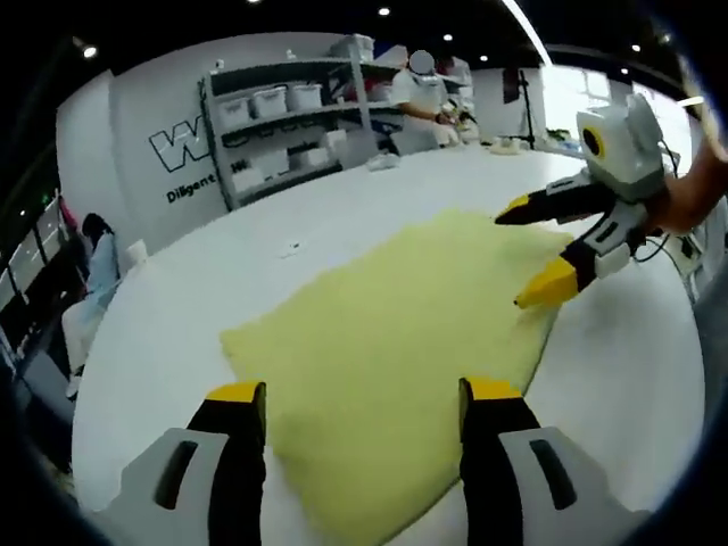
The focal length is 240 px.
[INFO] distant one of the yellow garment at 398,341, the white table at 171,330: the white table
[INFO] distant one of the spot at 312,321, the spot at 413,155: the spot at 413,155
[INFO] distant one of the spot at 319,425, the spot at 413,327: the spot at 413,327
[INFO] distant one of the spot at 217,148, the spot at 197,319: the spot at 217,148
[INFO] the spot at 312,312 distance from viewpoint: 21.8 centimetres
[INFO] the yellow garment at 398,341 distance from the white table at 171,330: 28.4 centimetres
